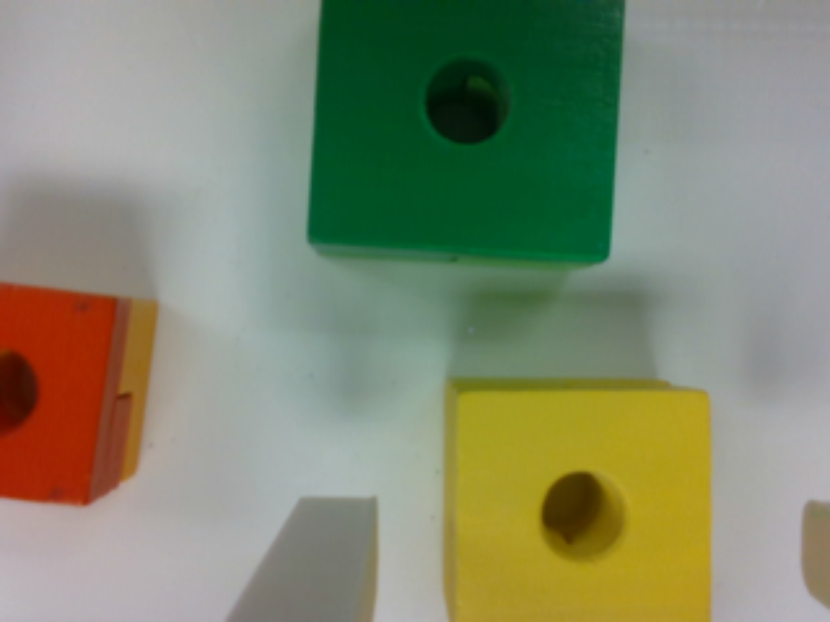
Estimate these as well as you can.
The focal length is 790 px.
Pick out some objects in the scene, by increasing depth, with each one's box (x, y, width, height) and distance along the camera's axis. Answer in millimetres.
red block: [0, 285, 132, 220]; 148 mm
yellow block: [119, 298, 39, 184]; 168 mm
green block: [309, 0, 316, 264]; 172 mm
yellow block: [444, 381, 267, 241]; 174 mm

